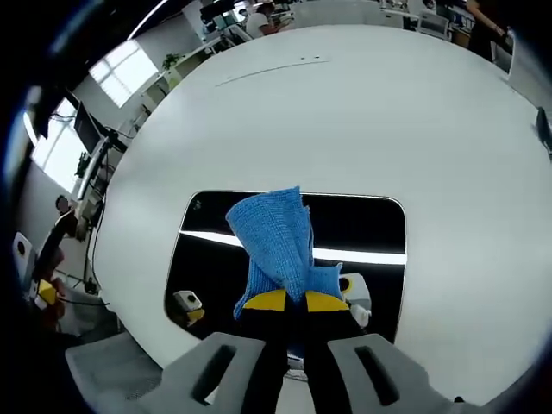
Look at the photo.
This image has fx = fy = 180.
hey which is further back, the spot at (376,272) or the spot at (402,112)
the spot at (402,112)
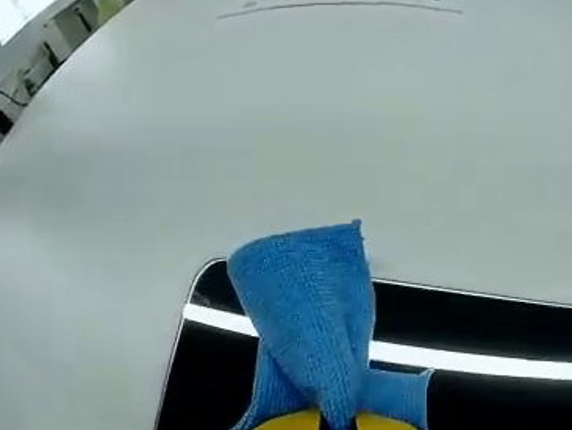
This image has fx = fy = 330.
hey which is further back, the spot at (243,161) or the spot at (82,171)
the spot at (82,171)
